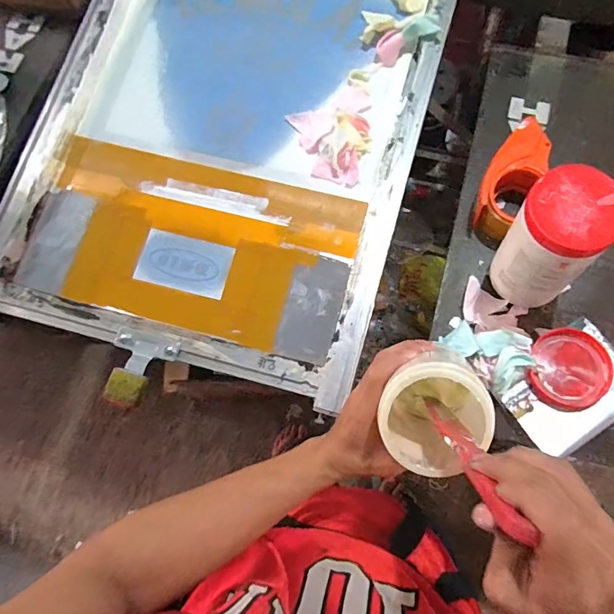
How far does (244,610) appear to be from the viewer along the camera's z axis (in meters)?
0.322

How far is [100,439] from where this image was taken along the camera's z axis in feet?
4.821

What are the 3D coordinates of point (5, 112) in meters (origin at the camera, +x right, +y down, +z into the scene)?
(-0.455, -0.299, 0.768)

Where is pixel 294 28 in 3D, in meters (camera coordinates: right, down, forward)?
(-0.010, -0.419, 0.689)

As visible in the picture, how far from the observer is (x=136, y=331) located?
0.598 meters

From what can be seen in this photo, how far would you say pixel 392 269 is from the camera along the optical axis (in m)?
1.372

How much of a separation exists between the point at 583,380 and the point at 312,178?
1.449ft

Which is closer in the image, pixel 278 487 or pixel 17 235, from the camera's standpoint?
pixel 278 487

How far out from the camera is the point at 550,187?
411 mm

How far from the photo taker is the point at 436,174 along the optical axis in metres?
1.581

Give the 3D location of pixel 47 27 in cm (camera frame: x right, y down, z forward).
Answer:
(-42.4, -46.9, 83.1)

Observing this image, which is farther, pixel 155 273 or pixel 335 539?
pixel 155 273

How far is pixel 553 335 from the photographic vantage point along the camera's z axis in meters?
0.506

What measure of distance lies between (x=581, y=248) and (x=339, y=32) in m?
0.499

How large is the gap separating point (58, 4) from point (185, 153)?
14.73 inches

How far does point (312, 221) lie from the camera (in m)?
0.612

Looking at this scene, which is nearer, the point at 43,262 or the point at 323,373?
the point at 323,373

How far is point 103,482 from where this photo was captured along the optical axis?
4.765ft

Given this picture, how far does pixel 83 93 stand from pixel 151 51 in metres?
0.120

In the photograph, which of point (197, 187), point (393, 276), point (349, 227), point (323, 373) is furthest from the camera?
point (393, 276)

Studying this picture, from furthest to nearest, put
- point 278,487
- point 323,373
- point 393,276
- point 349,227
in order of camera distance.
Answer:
point 393,276, point 349,227, point 323,373, point 278,487

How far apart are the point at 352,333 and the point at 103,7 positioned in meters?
0.620

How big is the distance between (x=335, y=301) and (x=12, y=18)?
2.500 ft
